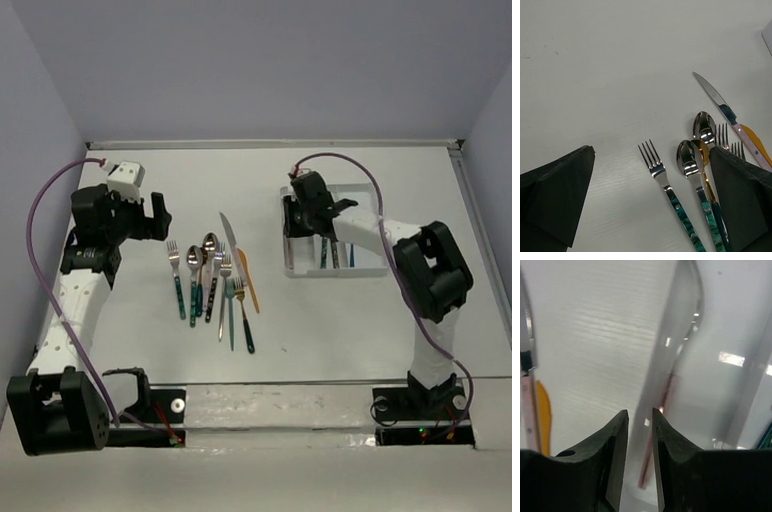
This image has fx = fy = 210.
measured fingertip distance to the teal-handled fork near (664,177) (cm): 19.4
